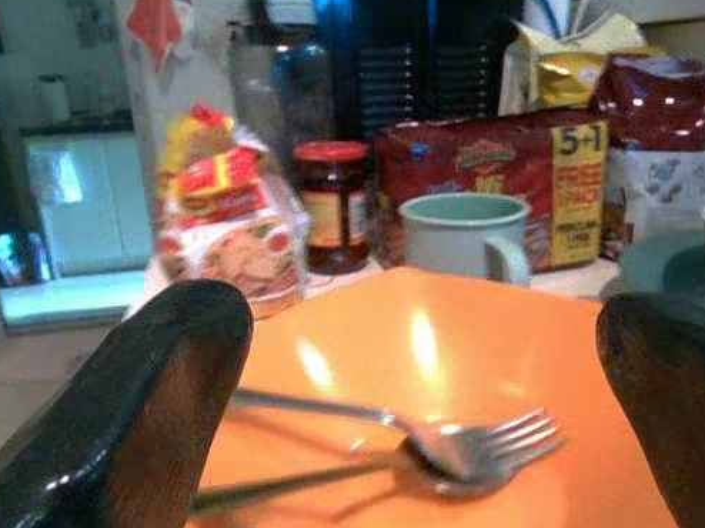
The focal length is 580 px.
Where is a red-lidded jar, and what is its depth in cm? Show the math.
Position in the image: (333, 166)
Edges: (330, 141), (333, 272)
Apparent span = √((333 − 330)² + (272 − 141)²) = 131 px
Real span ≈ 10.8 cm
Depth = focal length × real span / apparent span = 580 × 10.8 / 131 = 47.8 cm
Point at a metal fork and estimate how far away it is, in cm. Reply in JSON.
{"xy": [465, 454], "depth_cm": 21.8}
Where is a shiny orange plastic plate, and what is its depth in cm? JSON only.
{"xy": [434, 347], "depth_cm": 27.3}
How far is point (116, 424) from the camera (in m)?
0.061
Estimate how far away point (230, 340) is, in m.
0.093
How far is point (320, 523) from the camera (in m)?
0.198
